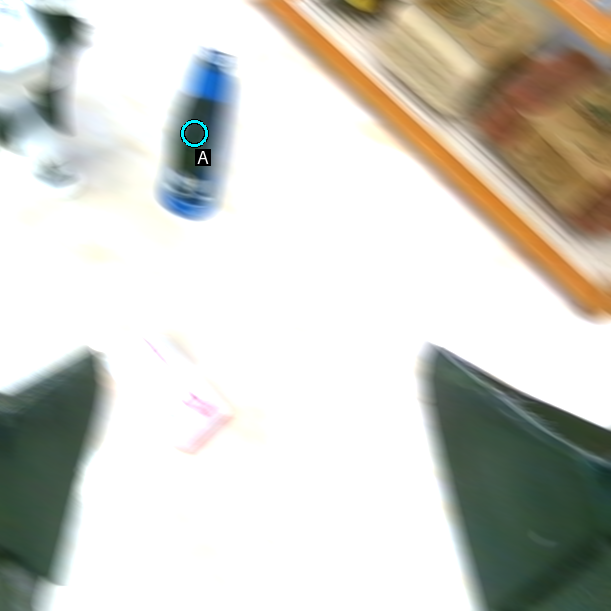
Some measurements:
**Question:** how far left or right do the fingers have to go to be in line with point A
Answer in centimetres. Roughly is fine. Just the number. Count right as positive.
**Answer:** -5

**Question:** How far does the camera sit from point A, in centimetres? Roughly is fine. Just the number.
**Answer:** 37

